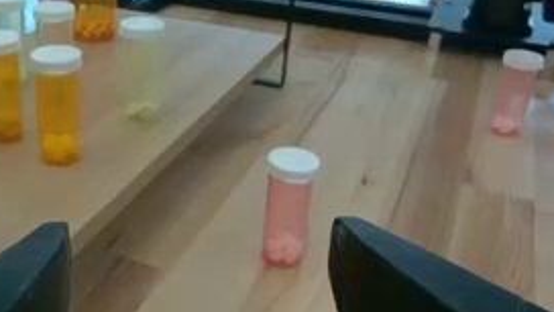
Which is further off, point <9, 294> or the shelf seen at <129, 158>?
The shelf seen at <129, 158>
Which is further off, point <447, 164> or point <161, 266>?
Point <447, 164>
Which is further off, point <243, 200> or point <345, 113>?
Point <345, 113>
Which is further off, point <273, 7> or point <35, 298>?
Point <273, 7>
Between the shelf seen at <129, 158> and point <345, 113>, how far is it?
9.5 in
